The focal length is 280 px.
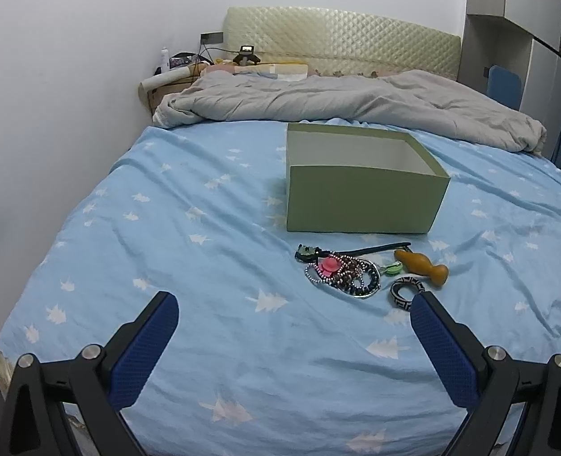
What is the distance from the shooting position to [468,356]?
61 millimetres

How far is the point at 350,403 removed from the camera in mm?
212

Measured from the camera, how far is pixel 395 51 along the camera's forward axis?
1.502 metres

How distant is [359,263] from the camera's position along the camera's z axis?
34.8cm

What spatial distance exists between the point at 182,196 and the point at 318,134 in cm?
27.2

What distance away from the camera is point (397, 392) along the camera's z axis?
0.216 metres

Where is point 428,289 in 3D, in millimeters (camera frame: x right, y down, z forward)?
(189, 81, 311)

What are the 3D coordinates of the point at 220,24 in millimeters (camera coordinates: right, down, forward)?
(-438, -1394, 1494)

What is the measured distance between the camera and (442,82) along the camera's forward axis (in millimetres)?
1102

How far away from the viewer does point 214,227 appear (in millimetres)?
409

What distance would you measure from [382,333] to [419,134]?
740mm

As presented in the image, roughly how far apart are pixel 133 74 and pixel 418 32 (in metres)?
1.886

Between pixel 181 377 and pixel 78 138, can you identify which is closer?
pixel 181 377

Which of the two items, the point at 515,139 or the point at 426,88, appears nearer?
the point at 515,139

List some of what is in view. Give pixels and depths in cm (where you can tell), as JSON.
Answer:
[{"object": "bed", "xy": [190, 233], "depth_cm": 39.7}, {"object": "rigid bangle", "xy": [407, 290]}, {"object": "green box", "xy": [362, 199], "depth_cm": 36.8}, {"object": "grey duvet", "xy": [342, 108], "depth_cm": 79.6}, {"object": "quilted headboard", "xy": [342, 38], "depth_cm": 149.3}, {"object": "thin dark strap", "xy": [380, 249], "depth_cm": 37.6}]

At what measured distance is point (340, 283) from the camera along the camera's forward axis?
326 mm

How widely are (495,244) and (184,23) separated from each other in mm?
2122

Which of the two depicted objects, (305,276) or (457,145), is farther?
(457,145)
